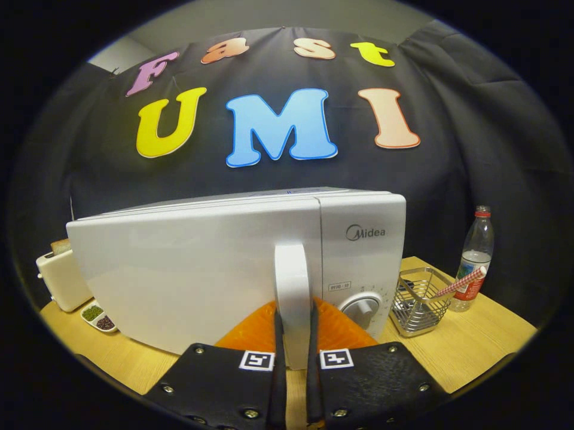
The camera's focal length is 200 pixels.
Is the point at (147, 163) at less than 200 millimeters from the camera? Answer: no
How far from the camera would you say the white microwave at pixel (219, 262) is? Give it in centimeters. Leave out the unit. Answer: 12.6
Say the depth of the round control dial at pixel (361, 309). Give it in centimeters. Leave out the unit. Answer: 12.7
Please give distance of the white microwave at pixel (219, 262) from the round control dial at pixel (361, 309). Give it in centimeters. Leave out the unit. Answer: 11.3
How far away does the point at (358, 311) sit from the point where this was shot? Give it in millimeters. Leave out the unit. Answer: 129
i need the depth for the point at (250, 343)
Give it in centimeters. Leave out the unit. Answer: 7.6
